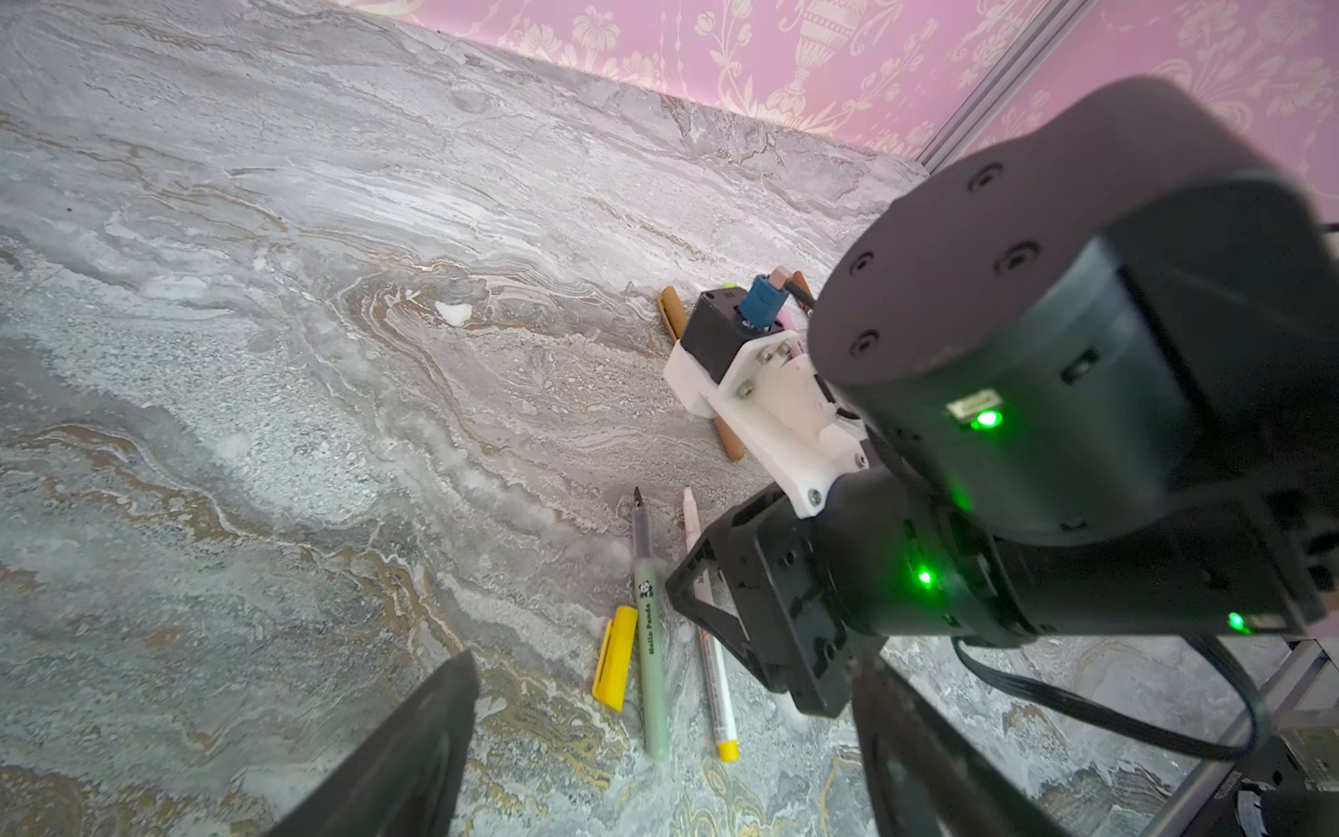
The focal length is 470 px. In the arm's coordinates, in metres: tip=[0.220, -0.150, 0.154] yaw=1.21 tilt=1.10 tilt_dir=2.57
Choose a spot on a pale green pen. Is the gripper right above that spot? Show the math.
Pale green pen: at (650, 652)
Where the gripper would land: (533, 720)
Gap right in the picture ≈ 0.050 m
Gap up in the picture ≈ 0.026 m
Picture right, in the arm's axes = (cos(yaw), sin(yaw)) = (cos(1.21), sin(1.21)) = (0.353, 0.936)
Picture up, in the arm's axes = (-sin(yaw), cos(yaw)) = (-0.936, 0.353)
Move = gap right × picture right + gap up × picture up = 0.050 × (0.353, 0.936) + 0.026 × (-0.936, 0.353) = (-0.007, 0.056) m
Goal = tip + move = (0.220, -0.150) + (-0.007, 0.056) = (0.213, -0.094) m
Distance to move = √((-0.007)² + 0.056²) = 0.056 m
Lined up (within 0.02 m)? 0.056 ≥ 0.02, so no
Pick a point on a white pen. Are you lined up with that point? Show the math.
White pen: at (715, 681)
Where the gripper would land: (533, 720)
Gap right in the picture ≈ 0.089 m
Gap up in the picture ≈ 0.016 m
Picture right, in the arm's axes = (cos(yaw), sin(yaw)) = (cos(1.21), sin(1.21)) = (0.353, 0.936)
Picture up, in the arm's axes = (-sin(yaw), cos(yaw)) = (-0.936, 0.353)
Move = gap right × picture right + gap up × picture up = 0.089 × (0.353, 0.936) + 0.016 × (-0.936, 0.353) = (0.016, 0.089) m
Goal = tip + move = (0.220, -0.150) + (0.016, 0.089) = (0.236, -0.061) m
Distance to move = √(0.016² + 0.089²) = 0.090 m
Lined up (within 0.02 m)? 0.090 ≥ 0.02, so no
